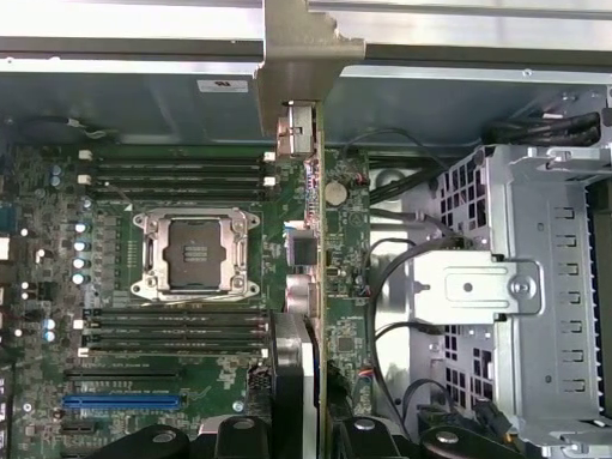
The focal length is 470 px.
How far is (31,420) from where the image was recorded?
1.144 ft

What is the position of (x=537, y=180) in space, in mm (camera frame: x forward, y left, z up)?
(320, -151, 32)

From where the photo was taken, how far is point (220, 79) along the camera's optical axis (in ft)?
0.895

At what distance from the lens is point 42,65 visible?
24.0 cm

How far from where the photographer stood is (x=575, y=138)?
299 mm

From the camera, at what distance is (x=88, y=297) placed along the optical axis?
365 millimetres

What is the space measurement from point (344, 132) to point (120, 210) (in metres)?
0.191

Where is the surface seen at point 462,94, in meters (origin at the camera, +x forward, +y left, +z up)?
(0.287, -0.092, 0.080)

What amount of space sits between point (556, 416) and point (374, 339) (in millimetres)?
132

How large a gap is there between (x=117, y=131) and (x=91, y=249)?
0.097m

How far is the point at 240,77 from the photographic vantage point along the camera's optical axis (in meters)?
0.265

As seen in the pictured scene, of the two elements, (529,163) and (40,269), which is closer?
(529,163)

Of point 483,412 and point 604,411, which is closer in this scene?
point 483,412

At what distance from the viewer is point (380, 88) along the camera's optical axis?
0.277 metres

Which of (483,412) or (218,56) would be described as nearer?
(218,56)

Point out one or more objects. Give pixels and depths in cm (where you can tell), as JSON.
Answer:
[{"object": "green motherboard", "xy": [132, 338], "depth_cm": 36.1}, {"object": "drive cage", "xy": [539, 302], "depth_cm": 31.8}, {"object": "gpu", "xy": [310, 302]}, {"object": "empty CPU socket", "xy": [192, 254], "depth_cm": 37.6}]

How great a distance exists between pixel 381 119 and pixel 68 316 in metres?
0.285

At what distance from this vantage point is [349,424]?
0.107 metres
